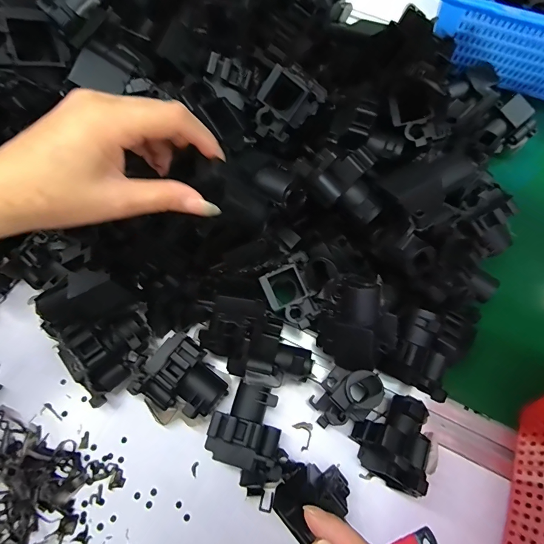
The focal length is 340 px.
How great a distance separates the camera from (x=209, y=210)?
0.220m

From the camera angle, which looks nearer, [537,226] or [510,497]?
[510,497]

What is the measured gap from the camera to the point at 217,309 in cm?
28.5

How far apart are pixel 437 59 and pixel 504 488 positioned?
0.384 meters

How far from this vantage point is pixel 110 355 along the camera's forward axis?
309mm

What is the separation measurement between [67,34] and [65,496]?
0.374 m

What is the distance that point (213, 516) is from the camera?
11.42 inches

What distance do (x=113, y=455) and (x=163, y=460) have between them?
0.044m

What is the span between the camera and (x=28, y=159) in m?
0.176

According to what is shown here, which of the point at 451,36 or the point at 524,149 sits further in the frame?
the point at 524,149

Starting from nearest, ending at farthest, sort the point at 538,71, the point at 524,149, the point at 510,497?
1. the point at 510,497
2. the point at 538,71
3. the point at 524,149

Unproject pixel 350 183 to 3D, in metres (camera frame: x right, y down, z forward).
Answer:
(0.063, -0.071, 0.263)

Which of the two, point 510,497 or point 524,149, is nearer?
point 510,497

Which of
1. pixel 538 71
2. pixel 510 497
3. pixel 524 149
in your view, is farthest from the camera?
pixel 524 149

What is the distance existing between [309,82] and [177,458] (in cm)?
35.6

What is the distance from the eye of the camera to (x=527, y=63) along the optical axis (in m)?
0.437

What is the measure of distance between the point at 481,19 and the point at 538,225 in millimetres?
325

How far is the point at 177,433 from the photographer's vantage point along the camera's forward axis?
31.2 centimetres

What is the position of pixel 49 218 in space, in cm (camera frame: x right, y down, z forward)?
(-12.3, -3.0, 18.9)

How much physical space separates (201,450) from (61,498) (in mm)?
118

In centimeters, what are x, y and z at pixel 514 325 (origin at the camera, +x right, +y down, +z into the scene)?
(40.0, 8.7, 54.5)

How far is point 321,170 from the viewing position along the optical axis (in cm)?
25.7

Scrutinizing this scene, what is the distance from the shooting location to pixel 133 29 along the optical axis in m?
0.301
